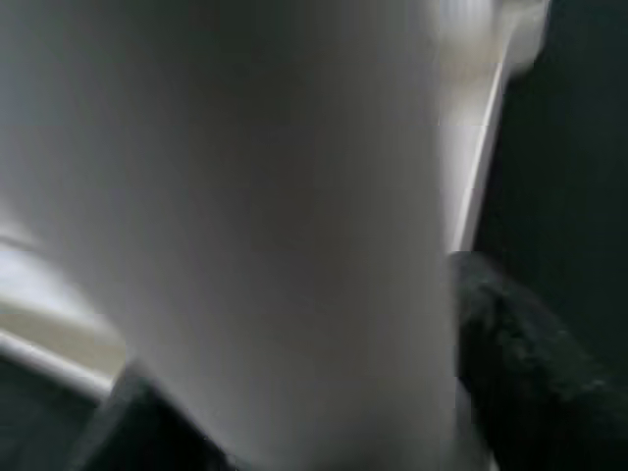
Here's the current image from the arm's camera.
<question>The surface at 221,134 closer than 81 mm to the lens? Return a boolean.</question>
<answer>True</answer>
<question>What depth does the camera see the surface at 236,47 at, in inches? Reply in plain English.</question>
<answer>The z-distance from the camera to the surface at 236,47 is 1.6 in.</answer>
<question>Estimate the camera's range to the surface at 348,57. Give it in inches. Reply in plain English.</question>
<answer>The distance between the lens and the surface at 348,57 is 1.7 in.</answer>
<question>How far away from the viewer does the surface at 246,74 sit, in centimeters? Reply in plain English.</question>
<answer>Relative to the camera, the surface at 246,74 sits at a depth of 4.1 cm.</answer>
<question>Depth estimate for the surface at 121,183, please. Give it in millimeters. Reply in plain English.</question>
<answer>The surface at 121,183 appears at a camera distance of 44 mm.</answer>
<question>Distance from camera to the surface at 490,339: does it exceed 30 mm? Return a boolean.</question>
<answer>True</answer>
